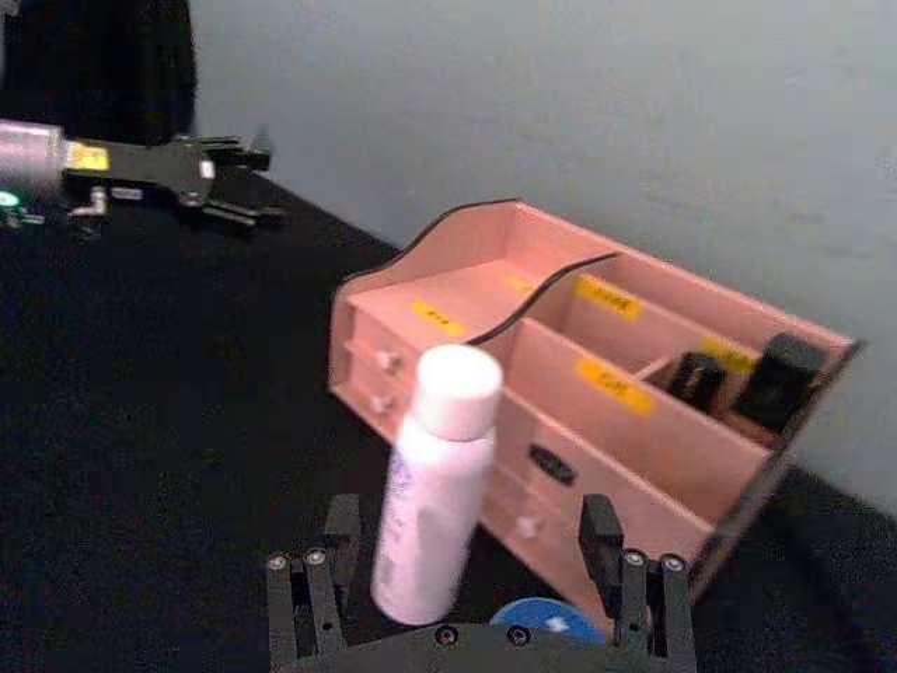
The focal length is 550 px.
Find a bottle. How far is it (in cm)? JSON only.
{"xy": [428, 491], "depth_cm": 23.0}
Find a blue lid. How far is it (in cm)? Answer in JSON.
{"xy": [543, 617], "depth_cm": 23.1}
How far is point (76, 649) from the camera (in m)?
0.244
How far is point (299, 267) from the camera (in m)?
0.618
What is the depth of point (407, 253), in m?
0.420
